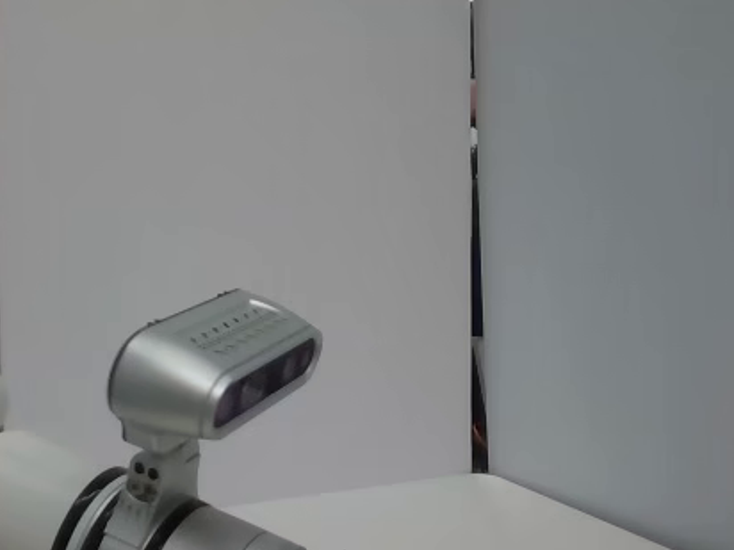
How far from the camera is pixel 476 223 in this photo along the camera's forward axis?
0.942m

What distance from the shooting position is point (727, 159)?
68.6 centimetres

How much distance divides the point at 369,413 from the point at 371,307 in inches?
3.62

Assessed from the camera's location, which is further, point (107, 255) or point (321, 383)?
point (321, 383)

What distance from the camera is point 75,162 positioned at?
778 mm

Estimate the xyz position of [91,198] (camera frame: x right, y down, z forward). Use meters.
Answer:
(-0.200, -0.056, 0.786)

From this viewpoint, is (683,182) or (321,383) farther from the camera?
(321,383)

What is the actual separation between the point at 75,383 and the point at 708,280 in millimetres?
453

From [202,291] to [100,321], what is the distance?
8.1 cm

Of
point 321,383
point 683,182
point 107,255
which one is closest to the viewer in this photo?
point 683,182

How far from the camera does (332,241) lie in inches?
34.60

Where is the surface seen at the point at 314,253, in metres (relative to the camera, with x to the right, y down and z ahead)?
(-0.043, -0.017, 0.873)

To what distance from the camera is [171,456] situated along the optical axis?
387 mm

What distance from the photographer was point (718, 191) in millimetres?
695

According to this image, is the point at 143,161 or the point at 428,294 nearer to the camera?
the point at 143,161

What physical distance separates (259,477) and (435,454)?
0.547 feet

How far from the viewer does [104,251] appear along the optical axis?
795mm

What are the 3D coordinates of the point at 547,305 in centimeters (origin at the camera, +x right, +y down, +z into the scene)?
(14.5, 2.4, 86.6)

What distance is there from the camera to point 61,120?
77.0cm

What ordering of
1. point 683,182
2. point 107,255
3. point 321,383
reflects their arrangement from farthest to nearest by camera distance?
point 321,383 > point 107,255 > point 683,182

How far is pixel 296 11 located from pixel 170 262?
0.218 m

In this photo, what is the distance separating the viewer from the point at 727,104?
68.3 cm

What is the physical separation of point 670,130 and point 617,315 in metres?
0.143
